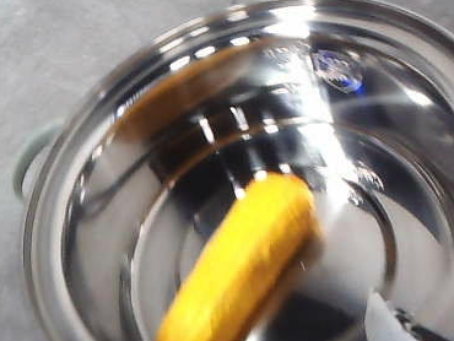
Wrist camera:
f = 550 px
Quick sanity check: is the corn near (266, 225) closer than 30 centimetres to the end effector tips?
yep

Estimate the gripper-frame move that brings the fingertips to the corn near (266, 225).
4.6 centimetres right, 4.1 centimetres down, 15.5 centimetres forward

